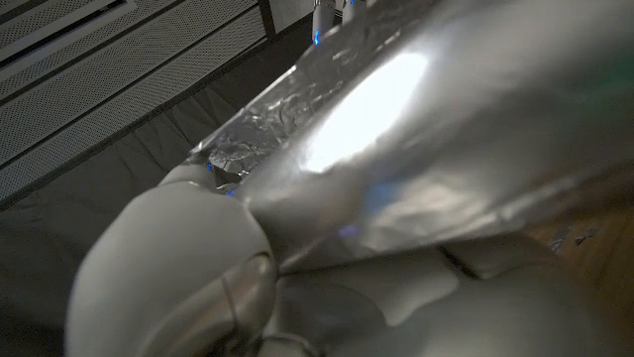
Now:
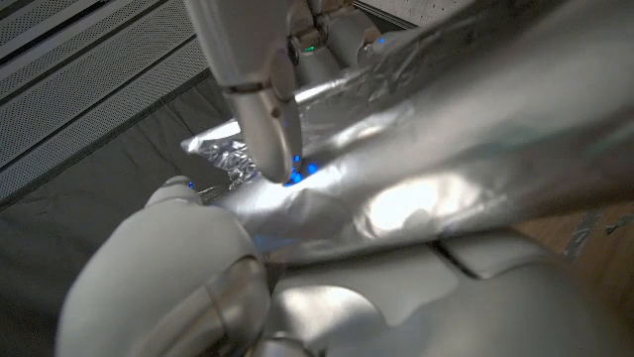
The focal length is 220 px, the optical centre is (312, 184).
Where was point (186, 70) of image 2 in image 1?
[183, 79]
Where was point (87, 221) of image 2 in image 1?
[81, 229]
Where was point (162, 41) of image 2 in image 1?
[160, 50]
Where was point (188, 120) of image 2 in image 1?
[186, 130]
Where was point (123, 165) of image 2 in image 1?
[119, 172]
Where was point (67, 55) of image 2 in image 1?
[63, 61]
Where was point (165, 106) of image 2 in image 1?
[163, 114]
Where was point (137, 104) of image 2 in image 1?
[132, 111]
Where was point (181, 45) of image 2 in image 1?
[178, 54]
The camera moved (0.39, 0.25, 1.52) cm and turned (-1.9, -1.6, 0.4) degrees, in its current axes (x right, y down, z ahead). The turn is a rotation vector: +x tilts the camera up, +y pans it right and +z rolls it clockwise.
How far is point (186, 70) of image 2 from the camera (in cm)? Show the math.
Match in image 1: (183, 79)
Lens distortion: small, but non-square pixels can throw off triangulation
Depth by eye ≈ 122.4 cm
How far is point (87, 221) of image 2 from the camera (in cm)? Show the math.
Match in image 1: (81, 229)
Lens distortion: small
Without the rotation = (81, 229) rotated by (1.9, 1.6, -0.4) degrees = (95, 222)
Parallax in x = 95 - 87 = 8 px, too small to triangulate
Depth by eye ≈ 54.2 cm
